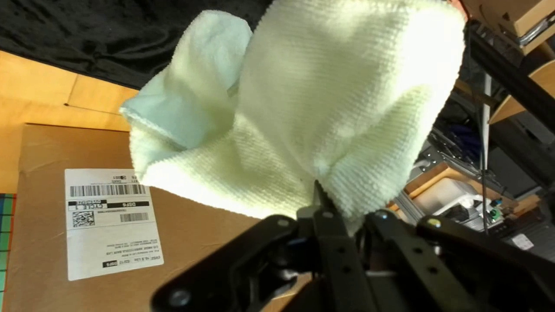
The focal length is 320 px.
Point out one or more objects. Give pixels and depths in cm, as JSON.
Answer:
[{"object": "cloth", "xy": [299, 108], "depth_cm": 15.4}]

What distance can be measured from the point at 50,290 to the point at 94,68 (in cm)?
26.7

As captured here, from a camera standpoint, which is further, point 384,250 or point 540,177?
point 540,177

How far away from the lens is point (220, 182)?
17.7 cm

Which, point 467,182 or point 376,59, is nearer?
point 376,59

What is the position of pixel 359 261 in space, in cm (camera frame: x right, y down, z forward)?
(2.4, 3.0, 9.3)

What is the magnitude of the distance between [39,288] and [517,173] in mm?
2849

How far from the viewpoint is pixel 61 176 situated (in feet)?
1.36

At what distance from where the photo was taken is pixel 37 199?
380mm

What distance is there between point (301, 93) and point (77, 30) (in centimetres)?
34.8

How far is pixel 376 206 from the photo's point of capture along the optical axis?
13.4 centimetres

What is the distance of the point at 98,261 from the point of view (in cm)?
36.4

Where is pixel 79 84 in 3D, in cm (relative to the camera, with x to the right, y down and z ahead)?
(-26.7, -9.8, 42.7)

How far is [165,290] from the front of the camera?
3.41 inches

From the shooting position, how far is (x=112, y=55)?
16.09 inches

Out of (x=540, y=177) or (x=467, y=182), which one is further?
(x=540, y=177)

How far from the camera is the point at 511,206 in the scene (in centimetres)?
203.8

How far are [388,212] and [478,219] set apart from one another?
114.1cm
